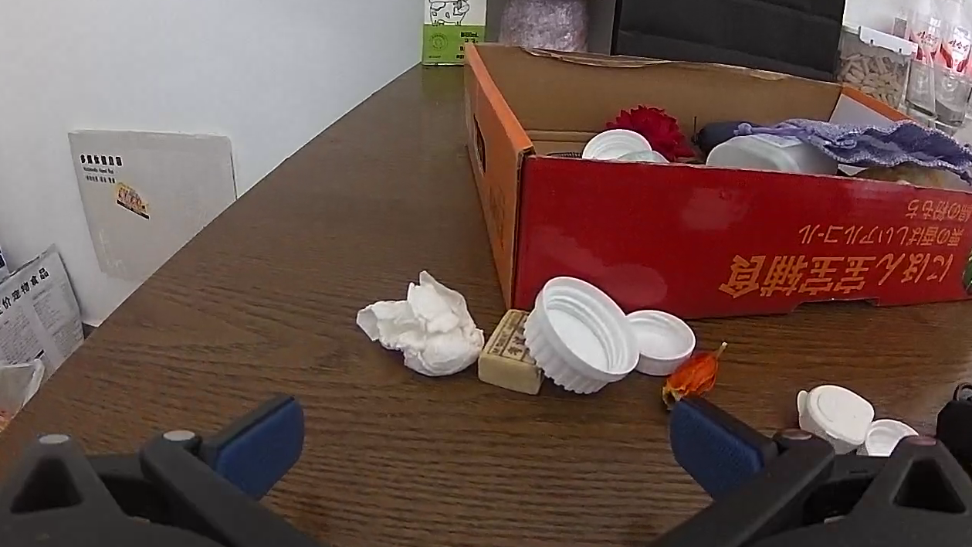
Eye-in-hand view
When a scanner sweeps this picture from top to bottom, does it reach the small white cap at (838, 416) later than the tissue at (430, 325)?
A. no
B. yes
B
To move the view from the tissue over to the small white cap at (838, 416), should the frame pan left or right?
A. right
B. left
A
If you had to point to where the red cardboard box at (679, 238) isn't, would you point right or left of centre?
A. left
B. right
A
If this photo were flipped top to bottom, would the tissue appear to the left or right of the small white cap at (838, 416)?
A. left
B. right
A
